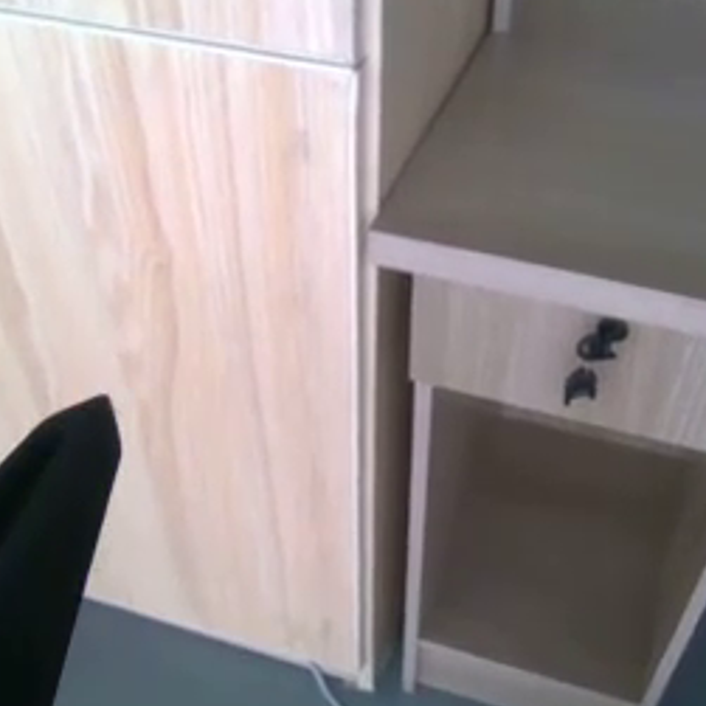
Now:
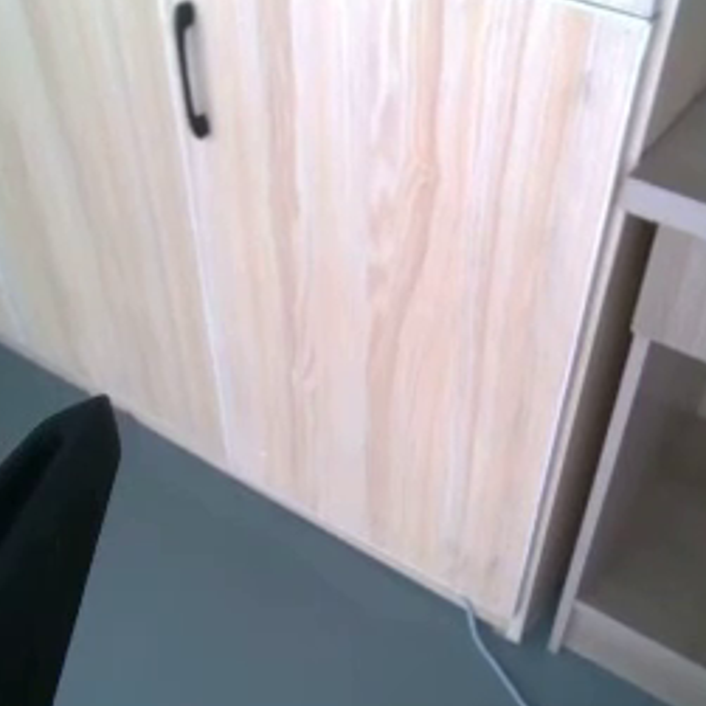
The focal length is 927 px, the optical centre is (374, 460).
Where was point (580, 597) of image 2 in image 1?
[423, 637]
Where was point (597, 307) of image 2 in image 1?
[370, 363]
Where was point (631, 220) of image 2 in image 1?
[384, 273]
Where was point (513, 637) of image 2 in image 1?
[365, 686]
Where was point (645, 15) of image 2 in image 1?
[349, 63]
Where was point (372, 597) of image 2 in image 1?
[212, 679]
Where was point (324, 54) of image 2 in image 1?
[11, 140]
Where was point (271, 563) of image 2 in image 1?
[95, 668]
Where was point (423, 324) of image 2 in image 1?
[194, 405]
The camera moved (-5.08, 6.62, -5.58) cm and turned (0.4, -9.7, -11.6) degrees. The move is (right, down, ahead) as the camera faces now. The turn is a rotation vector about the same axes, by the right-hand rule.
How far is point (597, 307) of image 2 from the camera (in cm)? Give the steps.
Same point in image 1: (370, 363)
Lens distortion: small
With the camera's turn undone = (370, 363) rotated by (-0.4, 9.7, 11.6) degrees = (547, 385)
Shift in y = 385 − 307 = 78 px
Pixels from centre = 385 − 460 = -75 px
Depth = (focal length × move down − pixels from centre × move ahead) ÷ shift = (927 × 6.62 − (-75) × (-5.58)) ÷ 78 = (6136.74 − 418.5) ÷ 78 = 5718.24 ÷ 78 = 73.3 cm
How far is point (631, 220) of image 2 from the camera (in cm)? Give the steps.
Same point in image 1: (384, 273)
Lens distortion: small
With the camera's turn undone = (384, 273) rotated by (-0.4, 9.7, 11.6) degrees = (579, 298)
Shift in y = 298 − 220 = 78 px
Pixels from centre = 298 − 460 = -162 px
Depth = (focal length × move down − pixels from centre × move ahead) ÷ shift = (927 × 6.62 − (-162) × (-5.58)) ÷ 78 = (6136.74 − 903.96) ÷ 78 = 5232.78 ÷ 78 = 67.1 cm
